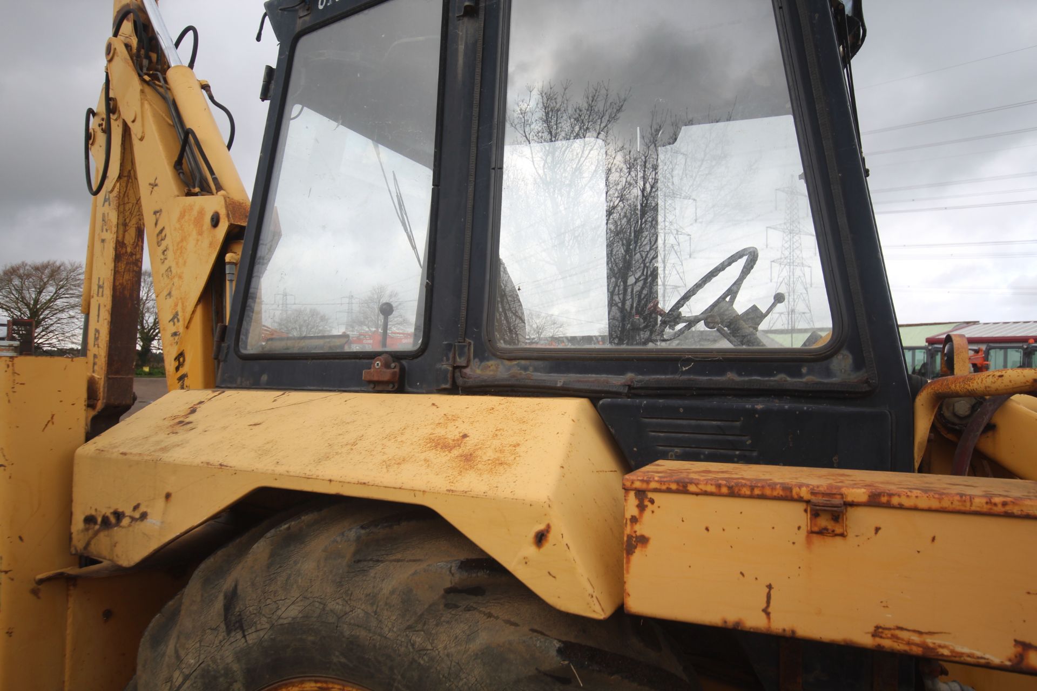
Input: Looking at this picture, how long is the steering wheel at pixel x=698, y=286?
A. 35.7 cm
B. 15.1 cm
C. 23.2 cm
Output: A.
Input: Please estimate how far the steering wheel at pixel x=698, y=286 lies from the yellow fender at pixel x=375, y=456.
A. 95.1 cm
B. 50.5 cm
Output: A.
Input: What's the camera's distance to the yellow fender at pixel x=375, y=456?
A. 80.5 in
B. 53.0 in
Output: A.
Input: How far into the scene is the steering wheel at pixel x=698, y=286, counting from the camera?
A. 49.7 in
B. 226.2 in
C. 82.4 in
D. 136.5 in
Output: C.
